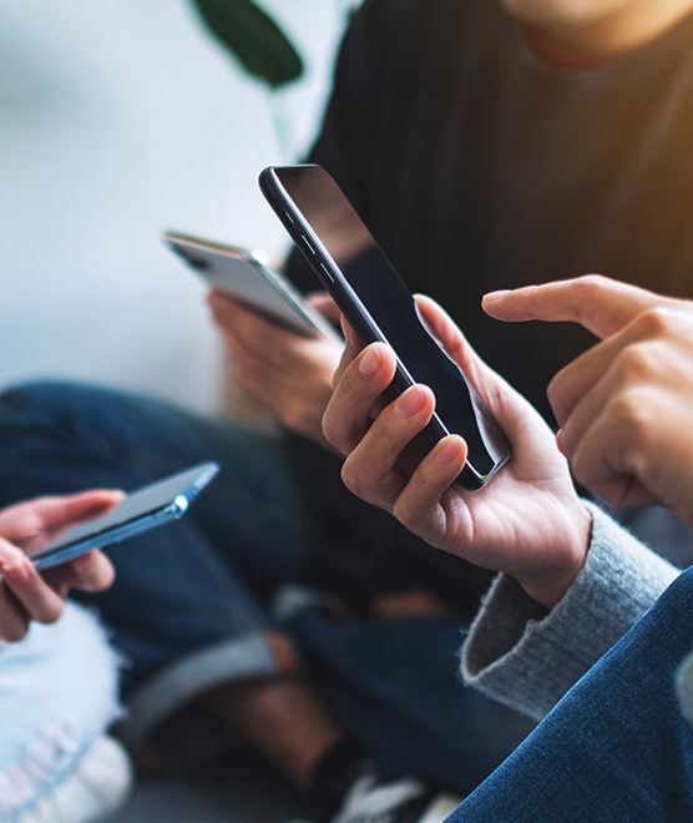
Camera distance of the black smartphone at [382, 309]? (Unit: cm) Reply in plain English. Maybe 44.5 cm.
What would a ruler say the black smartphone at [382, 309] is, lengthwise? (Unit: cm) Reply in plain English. Maybe 13.5 cm.
